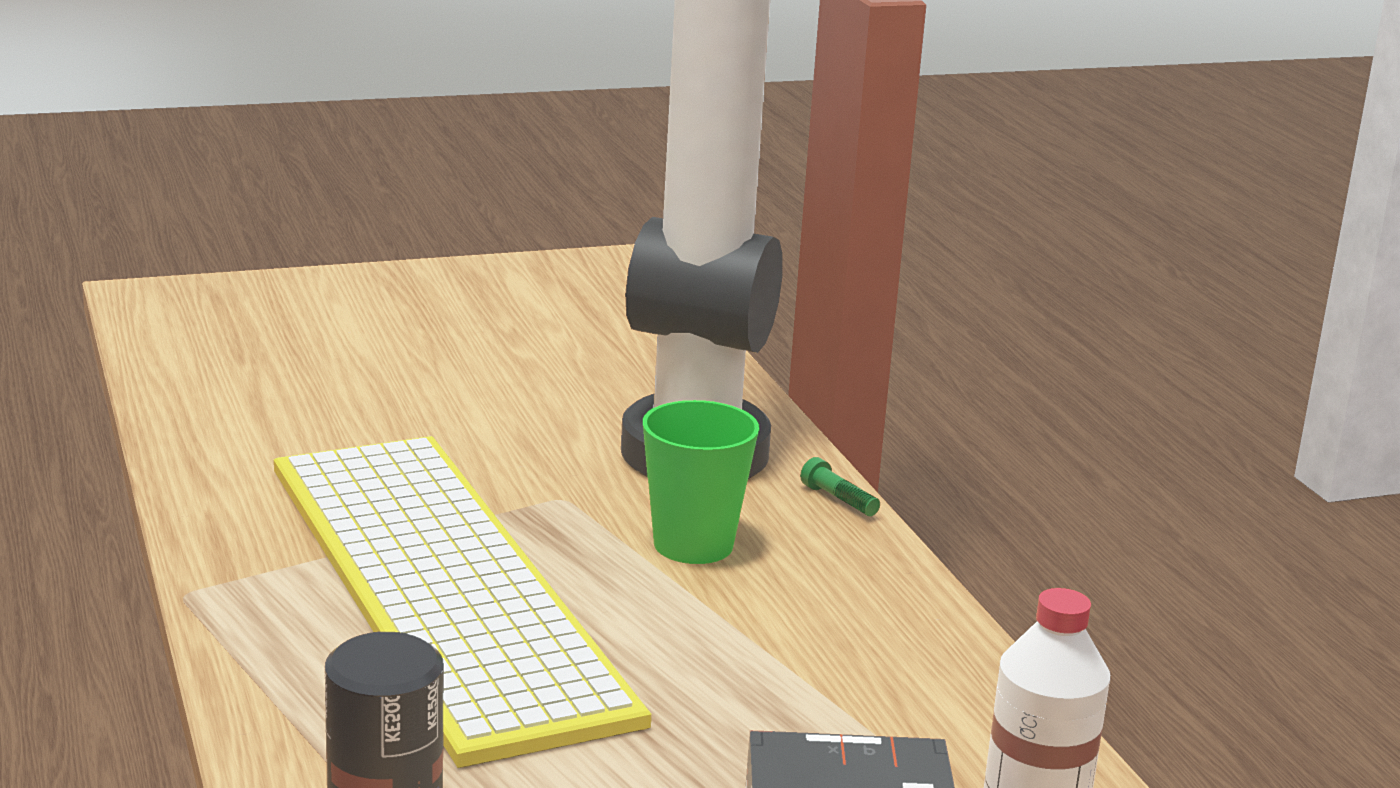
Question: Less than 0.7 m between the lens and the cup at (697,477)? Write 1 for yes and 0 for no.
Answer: 0

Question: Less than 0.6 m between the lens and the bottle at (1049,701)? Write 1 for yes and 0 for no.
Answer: 0

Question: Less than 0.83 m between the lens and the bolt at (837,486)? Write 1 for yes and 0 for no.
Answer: 0

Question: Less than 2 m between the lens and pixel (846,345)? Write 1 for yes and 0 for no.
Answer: 0

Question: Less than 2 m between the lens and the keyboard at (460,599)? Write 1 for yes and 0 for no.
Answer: 1

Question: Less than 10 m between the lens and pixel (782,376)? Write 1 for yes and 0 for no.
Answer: 1

